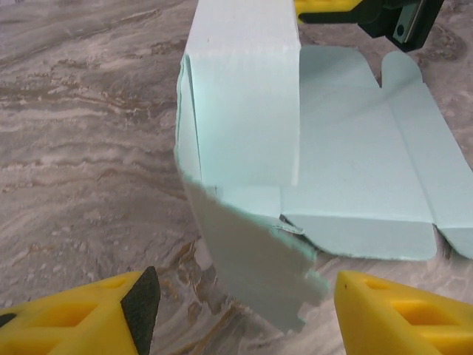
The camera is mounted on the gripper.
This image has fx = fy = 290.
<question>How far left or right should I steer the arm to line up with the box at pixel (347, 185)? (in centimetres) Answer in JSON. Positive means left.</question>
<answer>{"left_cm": -7.3}</answer>
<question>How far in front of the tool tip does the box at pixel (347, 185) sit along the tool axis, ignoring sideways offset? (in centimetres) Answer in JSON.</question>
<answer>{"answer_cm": 11.3}</answer>
